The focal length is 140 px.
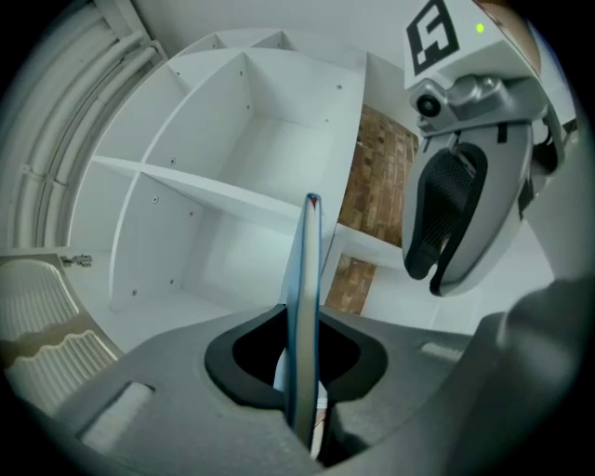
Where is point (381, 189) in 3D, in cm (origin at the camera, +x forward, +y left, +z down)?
(53.5, -37.2, -20.8)

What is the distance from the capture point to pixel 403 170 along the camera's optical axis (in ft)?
1.85

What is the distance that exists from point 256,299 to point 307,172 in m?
0.43

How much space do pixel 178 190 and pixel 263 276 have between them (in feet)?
1.00

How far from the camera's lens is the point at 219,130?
1.001ft

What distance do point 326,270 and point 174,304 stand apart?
377 mm

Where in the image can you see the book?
(304,278)

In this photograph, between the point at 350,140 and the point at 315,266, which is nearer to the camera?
the point at 315,266

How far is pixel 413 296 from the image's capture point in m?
0.24

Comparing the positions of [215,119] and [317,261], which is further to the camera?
[215,119]

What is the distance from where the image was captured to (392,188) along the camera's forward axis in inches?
21.43

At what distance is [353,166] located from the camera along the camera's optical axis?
0.53m

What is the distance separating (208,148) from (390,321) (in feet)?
2.08

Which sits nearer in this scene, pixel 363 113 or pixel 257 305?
pixel 257 305

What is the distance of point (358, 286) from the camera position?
49.0cm

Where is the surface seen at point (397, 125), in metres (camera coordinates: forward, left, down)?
(0.596, -0.606, -0.664)

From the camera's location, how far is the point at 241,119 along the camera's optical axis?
1.213 feet

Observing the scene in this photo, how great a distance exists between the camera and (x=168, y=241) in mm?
272
